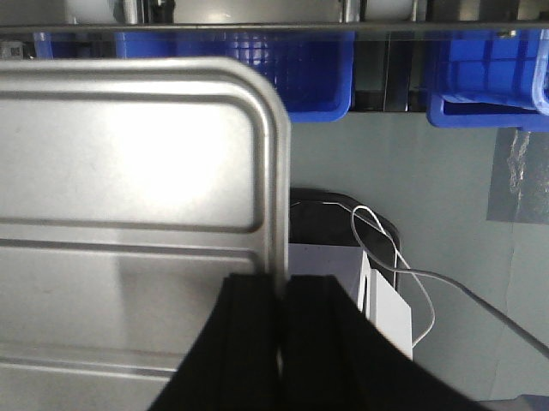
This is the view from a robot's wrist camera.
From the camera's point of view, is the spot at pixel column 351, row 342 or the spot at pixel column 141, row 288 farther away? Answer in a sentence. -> That would be the spot at pixel column 141, row 288.
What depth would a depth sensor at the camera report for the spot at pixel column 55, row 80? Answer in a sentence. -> The depth is 12.8 centimetres.
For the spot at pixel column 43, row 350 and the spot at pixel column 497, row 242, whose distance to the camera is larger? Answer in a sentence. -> The spot at pixel column 497, row 242, it's more distant.
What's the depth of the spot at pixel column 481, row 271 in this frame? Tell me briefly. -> Looks like 96.7 centimetres.
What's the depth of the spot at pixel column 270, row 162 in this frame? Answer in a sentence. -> The spot at pixel column 270, row 162 sits about 12.8 centimetres away.
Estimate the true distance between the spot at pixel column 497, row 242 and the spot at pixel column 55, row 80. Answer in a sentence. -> That's roughly 98.8 centimetres.
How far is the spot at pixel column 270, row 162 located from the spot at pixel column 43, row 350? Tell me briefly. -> Looks like 11.8 centimetres.
